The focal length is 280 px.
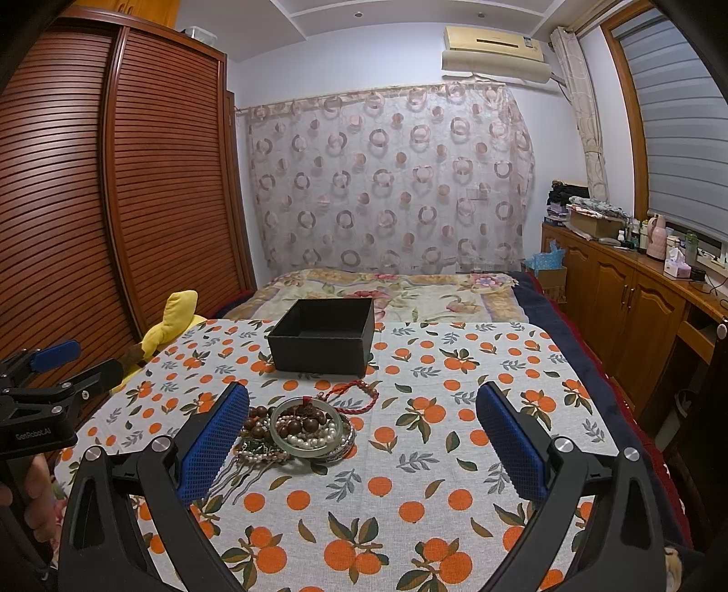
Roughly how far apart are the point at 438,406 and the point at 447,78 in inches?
92.27

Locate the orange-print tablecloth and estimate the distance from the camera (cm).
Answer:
(410, 456), 23.6 cm

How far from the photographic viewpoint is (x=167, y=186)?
83.1cm

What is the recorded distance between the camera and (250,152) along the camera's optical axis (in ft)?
6.594

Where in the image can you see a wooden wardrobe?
(114, 182)

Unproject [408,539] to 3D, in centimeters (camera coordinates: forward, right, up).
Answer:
(15.8, 3.5, -17.7)

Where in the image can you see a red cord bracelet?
(360,396)

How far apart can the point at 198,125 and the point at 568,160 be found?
252.3 centimetres

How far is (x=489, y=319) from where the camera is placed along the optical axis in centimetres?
100.5

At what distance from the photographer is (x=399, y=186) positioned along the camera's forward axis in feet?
6.522

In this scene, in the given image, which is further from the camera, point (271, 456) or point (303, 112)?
point (303, 112)

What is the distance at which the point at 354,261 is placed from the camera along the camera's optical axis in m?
2.288

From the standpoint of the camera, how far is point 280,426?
24.2 centimetres

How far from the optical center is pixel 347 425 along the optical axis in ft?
0.886

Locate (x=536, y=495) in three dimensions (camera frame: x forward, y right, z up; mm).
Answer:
(52, 47, -51)

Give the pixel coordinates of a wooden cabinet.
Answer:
(637, 292)

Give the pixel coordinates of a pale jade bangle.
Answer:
(275, 436)

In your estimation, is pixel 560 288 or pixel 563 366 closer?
pixel 563 366

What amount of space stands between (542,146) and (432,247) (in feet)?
4.258

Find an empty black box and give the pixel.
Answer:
(323,337)

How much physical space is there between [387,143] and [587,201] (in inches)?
58.60

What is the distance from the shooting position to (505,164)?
1.718 meters

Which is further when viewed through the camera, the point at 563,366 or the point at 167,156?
the point at 167,156
